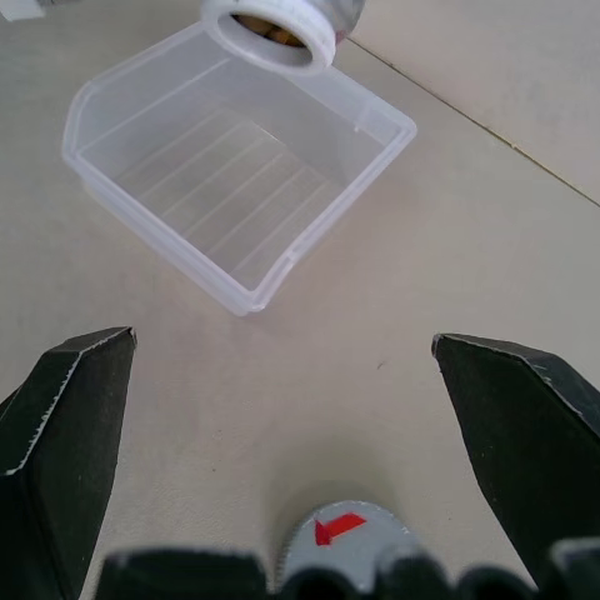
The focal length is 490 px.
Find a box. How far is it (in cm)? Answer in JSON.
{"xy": [240, 186], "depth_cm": 25.2}
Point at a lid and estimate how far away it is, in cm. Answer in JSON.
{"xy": [340, 540], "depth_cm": 16.9}
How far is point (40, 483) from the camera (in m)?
0.06
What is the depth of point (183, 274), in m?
0.22
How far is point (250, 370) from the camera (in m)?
0.21
